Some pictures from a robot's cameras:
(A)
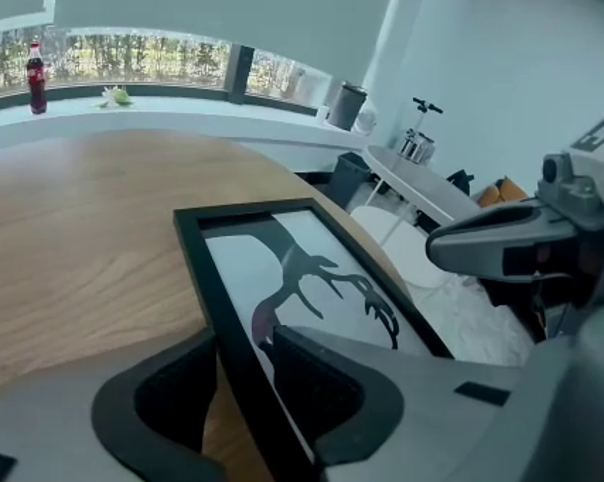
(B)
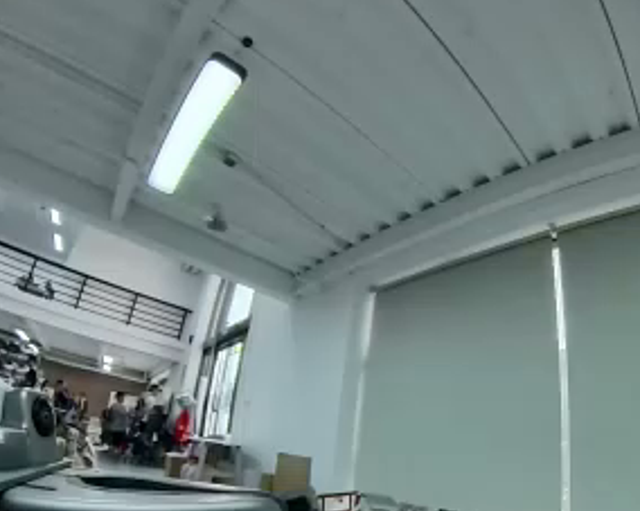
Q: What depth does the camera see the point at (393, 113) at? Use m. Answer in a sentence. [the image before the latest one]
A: The photo places the point at (393, 113) at a depth of 1.63 m.
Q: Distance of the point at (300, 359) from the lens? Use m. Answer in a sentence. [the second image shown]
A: In camera coordinates, the point at (300, 359) has a depth of 3.82 m.
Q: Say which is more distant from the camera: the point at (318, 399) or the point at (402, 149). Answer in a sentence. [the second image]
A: Measured from the camera, the farther of the point at (318, 399) and the point at (402, 149) is the point at (318, 399).
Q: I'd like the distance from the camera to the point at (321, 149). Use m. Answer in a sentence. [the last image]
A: From the lens, the point at (321, 149) is about 2.66 m away.
